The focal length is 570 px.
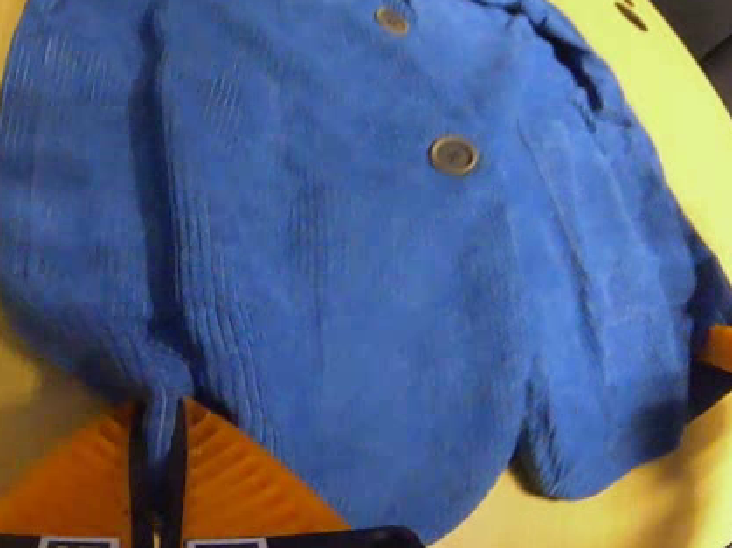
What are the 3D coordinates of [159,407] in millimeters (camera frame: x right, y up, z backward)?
(-50, -40, -131)

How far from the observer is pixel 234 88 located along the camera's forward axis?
204mm

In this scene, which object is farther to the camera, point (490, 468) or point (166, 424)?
point (490, 468)

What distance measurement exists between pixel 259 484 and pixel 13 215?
0.121 m

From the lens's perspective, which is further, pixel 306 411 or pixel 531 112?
pixel 531 112

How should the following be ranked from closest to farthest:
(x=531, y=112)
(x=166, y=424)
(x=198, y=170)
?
1. (x=166, y=424)
2. (x=198, y=170)
3. (x=531, y=112)

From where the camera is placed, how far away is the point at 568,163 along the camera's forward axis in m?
0.293

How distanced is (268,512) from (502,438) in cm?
11.2

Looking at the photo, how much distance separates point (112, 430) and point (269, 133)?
137mm

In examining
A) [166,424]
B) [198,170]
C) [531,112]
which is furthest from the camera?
[531,112]

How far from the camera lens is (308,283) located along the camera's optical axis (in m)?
0.182

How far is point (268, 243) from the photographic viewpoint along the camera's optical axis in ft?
0.585

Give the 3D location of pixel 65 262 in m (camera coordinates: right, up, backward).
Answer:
(-0.088, 0.003, -0.147)

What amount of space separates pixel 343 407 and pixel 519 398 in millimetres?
71

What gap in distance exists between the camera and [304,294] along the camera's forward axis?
179 millimetres

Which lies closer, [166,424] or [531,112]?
[166,424]

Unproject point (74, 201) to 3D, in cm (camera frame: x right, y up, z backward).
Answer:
(-9.2, 2.6, -15.8)

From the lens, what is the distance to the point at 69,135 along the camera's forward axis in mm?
169

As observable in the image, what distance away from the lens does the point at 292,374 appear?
0.160 metres

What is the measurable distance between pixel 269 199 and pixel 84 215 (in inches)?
2.51

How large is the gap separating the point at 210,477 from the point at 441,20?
0.315m

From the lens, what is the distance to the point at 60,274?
144mm

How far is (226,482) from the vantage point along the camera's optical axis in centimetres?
10.5
